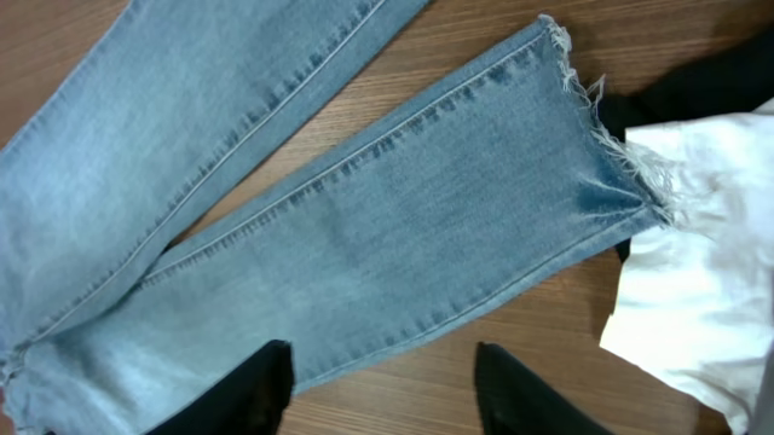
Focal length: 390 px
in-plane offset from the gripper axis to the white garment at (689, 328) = Right by 0.166 m; down by 0.071 m.
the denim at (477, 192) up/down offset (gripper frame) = Down by 0.020 m.
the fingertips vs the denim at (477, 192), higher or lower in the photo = Lower.
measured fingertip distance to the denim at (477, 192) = 0.177 m.
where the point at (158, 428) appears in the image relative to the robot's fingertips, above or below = Below.
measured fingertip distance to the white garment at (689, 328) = 0.204 m.
